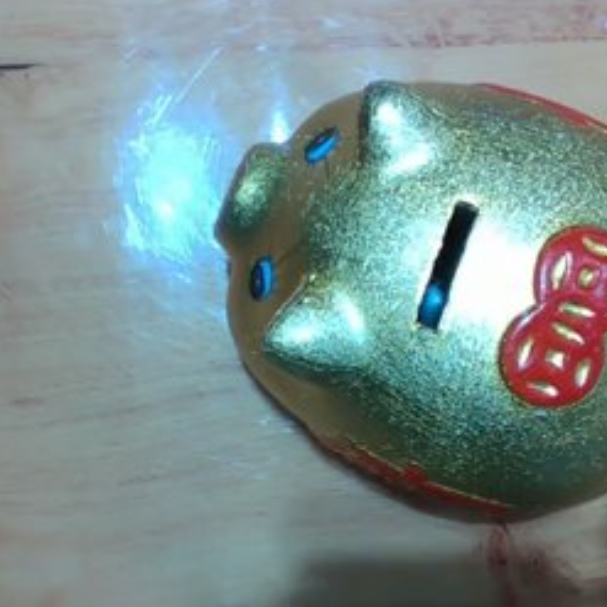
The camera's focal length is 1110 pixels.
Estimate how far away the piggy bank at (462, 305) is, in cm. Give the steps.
Physical size ≈ 12.5 cm
Opposite edges: (447, 500), (481, 86)
Apparent size = √((481 − 447)² + (500 − 86)²) = 415 px
Distance from the camera = focal length × physical size ÷ apparent size = 1110 × 12.5 ÷ 415 = 33.4 cm
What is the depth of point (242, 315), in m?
0.36
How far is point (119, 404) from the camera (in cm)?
42.8
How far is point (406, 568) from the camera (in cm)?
42.9
